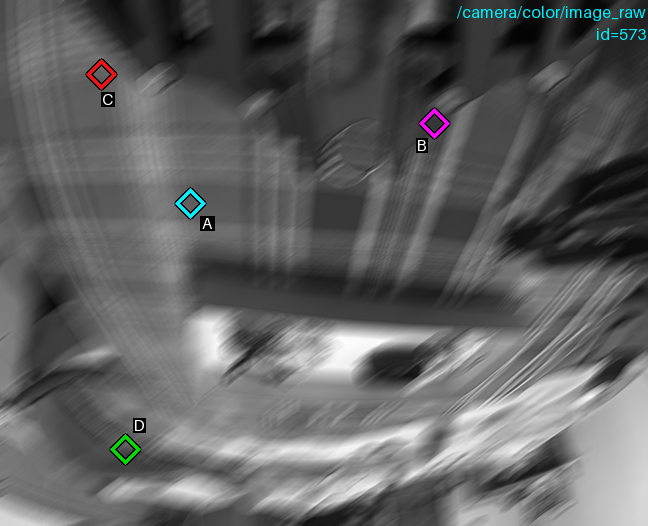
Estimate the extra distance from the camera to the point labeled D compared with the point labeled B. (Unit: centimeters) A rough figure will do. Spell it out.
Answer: Sixty centimetres.
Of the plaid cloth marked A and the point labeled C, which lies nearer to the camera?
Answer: The point labeled C.
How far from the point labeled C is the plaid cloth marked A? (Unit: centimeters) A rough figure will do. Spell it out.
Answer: Nine centimetres.
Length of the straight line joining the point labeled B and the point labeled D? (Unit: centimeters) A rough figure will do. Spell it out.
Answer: Ninety-nine centimetres.
